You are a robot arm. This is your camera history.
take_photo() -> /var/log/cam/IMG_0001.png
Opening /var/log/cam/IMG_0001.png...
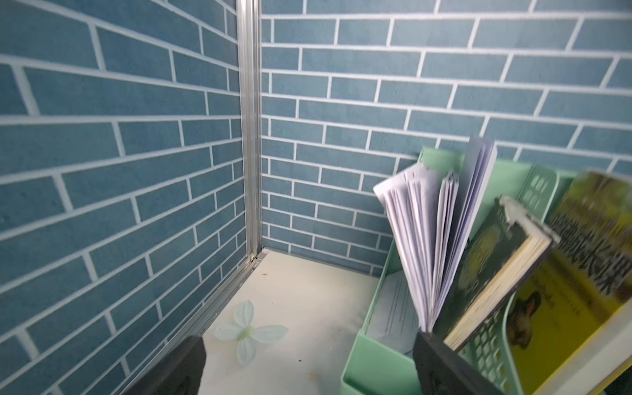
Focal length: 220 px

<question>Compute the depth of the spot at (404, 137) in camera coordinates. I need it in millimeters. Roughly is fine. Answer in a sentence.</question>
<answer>Judging by eye, the spot at (404, 137) is 417 mm from the camera.</answer>
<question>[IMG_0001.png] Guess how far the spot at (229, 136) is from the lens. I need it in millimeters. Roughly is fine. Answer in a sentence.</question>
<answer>In camera coordinates, the spot at (229, 136) has a depth of 444 mm.</answer>
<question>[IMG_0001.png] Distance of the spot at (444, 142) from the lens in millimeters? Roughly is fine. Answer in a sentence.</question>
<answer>The estimated depth of the spot at (444, 142) from the camera is 398 mm.</answer>
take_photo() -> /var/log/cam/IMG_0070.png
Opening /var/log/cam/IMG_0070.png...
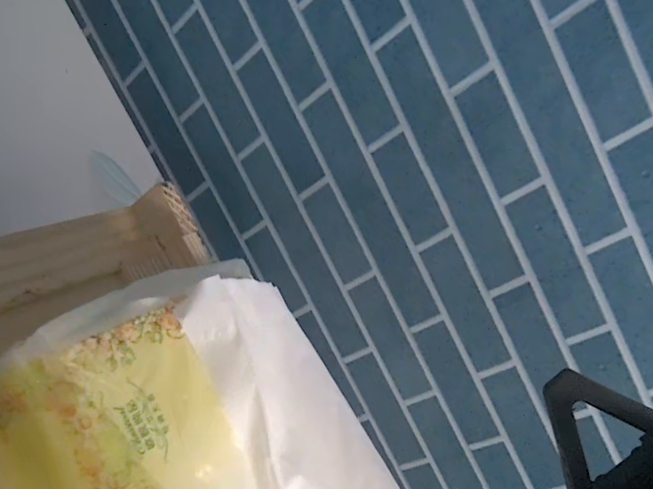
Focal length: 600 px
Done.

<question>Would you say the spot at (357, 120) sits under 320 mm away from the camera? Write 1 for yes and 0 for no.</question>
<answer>0</answer>
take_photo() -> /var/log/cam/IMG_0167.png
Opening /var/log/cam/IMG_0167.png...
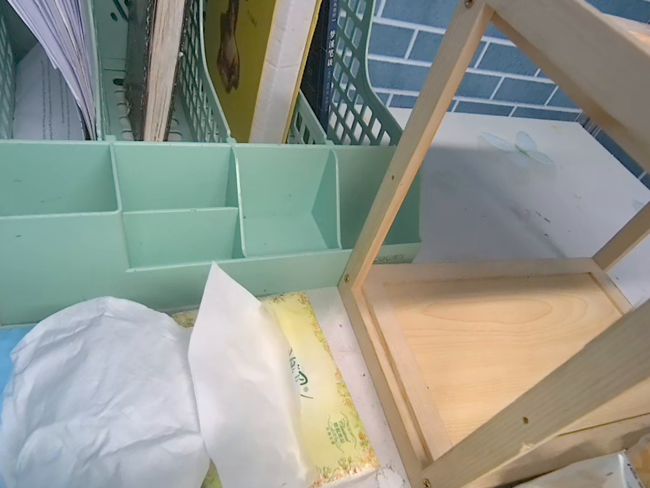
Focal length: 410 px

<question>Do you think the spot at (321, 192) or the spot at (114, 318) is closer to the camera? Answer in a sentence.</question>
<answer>From the camera's viewpoint, the closer of the spot at (321, 192) and the spot at (114, 318) is the spot at (114, 318).</answer>
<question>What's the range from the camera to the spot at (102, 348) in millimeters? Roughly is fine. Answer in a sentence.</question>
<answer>The depth of the spot at (102, 348) is 182 mm.</answer>
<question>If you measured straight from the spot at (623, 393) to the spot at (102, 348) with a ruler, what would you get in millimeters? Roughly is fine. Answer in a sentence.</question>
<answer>distance from the spot at (623, 393) to the spot at (102, 348) is roughly 215 mm</answer>
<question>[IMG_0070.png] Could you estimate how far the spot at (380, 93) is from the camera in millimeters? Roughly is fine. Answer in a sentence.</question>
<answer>Seen from the camera, the spot at (380, 93) lies at a depth of 536 mm.</answer>
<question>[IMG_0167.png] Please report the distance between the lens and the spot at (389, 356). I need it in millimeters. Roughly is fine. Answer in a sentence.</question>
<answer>The estimated depth of the spot at (389, 356) from the camera is 293 mm.</answer>
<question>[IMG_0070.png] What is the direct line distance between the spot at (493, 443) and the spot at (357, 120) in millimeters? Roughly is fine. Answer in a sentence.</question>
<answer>The estimated distance from the spot at (357, 120) to the spot at (493, 443) is 315 mm.</answer>
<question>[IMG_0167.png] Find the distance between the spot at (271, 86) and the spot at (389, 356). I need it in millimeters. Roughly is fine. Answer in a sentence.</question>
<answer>Measured point to point, the spot at (271, 86) and the spot at (389, 356) are 232 mm apart.</answer>
